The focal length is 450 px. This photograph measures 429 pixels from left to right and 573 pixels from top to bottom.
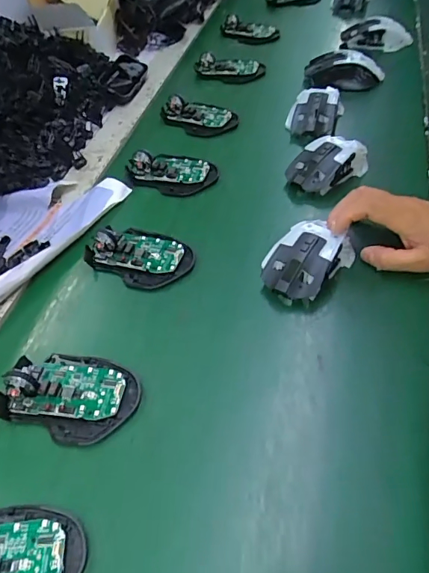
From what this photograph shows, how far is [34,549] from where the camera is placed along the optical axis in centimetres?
29.1

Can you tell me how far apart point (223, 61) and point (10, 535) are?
2.420 feet

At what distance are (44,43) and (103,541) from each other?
0.73 meters

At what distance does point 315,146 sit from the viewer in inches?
20.63

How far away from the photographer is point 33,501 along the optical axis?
0.32 meters

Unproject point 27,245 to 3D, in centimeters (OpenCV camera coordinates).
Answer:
(-20.7, -4.5, 49.2)

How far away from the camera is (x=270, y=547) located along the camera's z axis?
290mm

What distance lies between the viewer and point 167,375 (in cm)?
36.8

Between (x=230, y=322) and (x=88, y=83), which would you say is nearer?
(x=230, y=322)

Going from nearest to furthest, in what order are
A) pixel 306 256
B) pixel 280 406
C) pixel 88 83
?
pixel 280 406 < pixel 306 256 < pixel 88 83

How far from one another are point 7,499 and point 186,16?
92.5 centimetres

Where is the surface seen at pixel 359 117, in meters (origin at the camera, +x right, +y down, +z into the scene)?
(0.207, -0.240, 0.633)

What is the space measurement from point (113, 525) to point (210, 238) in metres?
0.29

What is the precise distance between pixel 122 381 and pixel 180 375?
4.8 centimetres

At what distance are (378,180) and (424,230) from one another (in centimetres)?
15.4

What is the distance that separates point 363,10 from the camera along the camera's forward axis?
94.9 cm

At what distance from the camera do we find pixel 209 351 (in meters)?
0.39

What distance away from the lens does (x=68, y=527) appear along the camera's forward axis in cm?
30.0

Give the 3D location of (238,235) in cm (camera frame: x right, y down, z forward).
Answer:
(2.6, -5.8, 50.0)

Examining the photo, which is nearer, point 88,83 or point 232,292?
point 232,292

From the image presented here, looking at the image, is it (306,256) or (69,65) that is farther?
(69,65)

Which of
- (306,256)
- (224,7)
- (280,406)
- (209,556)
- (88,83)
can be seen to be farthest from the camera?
(224,7)

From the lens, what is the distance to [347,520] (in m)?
0.30
